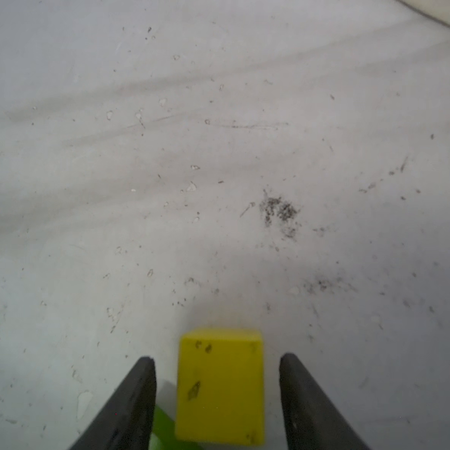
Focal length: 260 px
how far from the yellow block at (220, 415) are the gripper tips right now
1.4 cm.

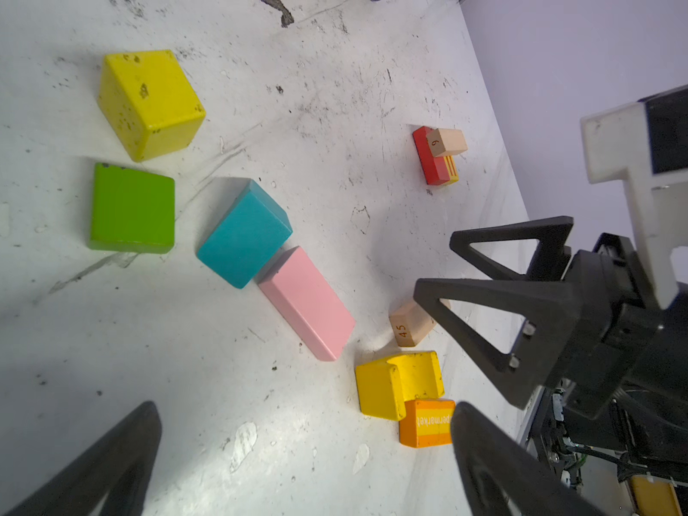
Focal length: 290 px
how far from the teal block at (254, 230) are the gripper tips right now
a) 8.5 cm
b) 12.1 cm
a

